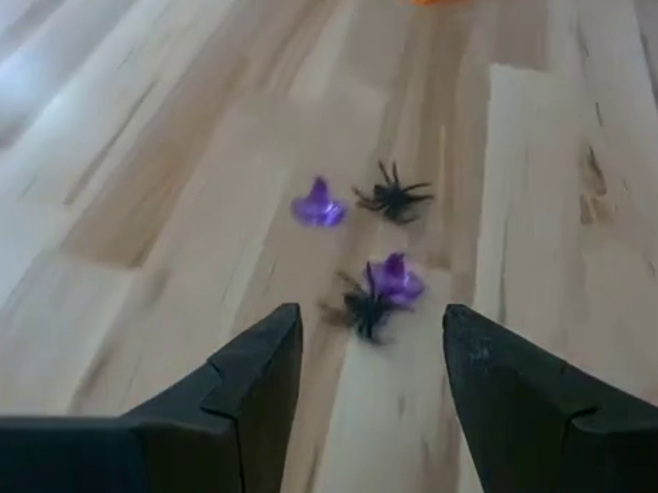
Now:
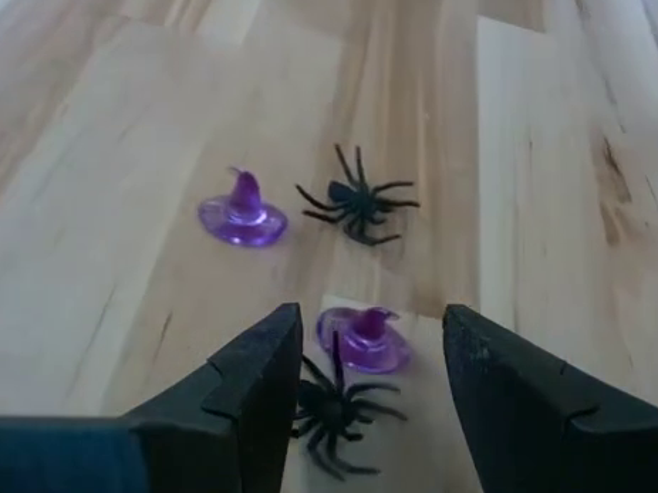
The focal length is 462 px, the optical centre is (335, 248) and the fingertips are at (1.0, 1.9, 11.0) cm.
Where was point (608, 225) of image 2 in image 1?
[585, 211]
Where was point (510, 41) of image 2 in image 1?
[517, 82]
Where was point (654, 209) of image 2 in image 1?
[625, 199]
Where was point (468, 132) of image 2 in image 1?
[477, 148]
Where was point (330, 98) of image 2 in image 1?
[377, 130]
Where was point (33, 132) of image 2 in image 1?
[192, 163]
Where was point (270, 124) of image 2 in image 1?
[336, 148]
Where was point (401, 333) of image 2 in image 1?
[419, 276]
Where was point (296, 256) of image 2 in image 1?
[351, 231]
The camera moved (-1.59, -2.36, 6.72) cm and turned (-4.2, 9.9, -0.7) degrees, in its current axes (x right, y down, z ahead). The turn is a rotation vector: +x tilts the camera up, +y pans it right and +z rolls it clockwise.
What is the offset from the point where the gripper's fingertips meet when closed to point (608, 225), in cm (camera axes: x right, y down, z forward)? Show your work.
In image 1: (585, 211)
Lens distortion: small
With the camera's turn undone = (585, 211) rotated by (4.2, -9.9, 0.7) degrees = (492, 183)
Shift in x = 492 − 608 = -116 px
Pixels from centre = 492 − 335 = 157 px
Depth = (focal length × move right − pixels from centre × move ahead) ÷ shift = (462 × (-1.59) − 157 × 6.72) ÷ (-116) = (-734.58 − 1055.04) ÷ (-116) = -1789.62 ÷ (-116) = 15.4 cm
Right of the camera = (x − centre x) × depth ÷ focal length = (608 − 335) × 15.4 ÷ 462 = 9.1 cm
Down from the camera = (y − centre y) × depth ÷ focal length = (225 − 248) × 15.4 ÷ 462 = -0.8 cm
From the fingertips = (right, down, depth) − fingertips = (9.1, -0.8, 15.4) − (1.0, 1.9, 11.0) = (8.1, -2.7, 4.4) cm
Between the fingers? no
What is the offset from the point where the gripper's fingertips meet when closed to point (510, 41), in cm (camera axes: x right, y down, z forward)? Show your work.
In image 1: (517, 82)
Lens distortion: small
With the camera's turn undone = (517, 82) rotated by (4.2, -9.9, 0.7) degrees = (436, 54)
Shift in x = 436 − 510 = -74 px
Pixels from centre = 436 − 335 = 101 px
Depth = (focal length × move right − pixels from centre × move ahead) ÷ shift = (462 × (-1.59) − 101 × 6.72) ÷ (-74) = (-734.58 − 678.72) ÷ (-74) = -1413.3 ÷ (-74) = 19.1 cm
Right of the camera = (x − centre x) × depth ÷ focal length = (510 − 335) × 19.1 ÷ 462 = 7.2 cm
Down from the camera = (y − centre y) × depth ÷ focal length = (41 − 248) × 19.1 ÷ 462 = -8.6 cm
From the fingertips = (right, down, depth) − fingertips = (7.2, -8.6, 19.1) − (1.0, 1.9, 11.0) = (6.2, -10.5, 8.1) cm
Between the fingers? no
